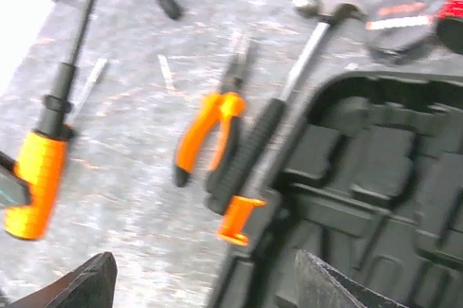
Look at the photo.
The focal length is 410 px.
(1) Do you know how far the fingertips are from the screwdriver @ column 43, row 153? Measure in cm.
Solution: Approximately 13.2 centimeters.
(2) I want to know the distance between the gripper fingertips and the hammer @ column 342, row 9. Measure in cm.
Solution: Distance is 28.4 centimeters.
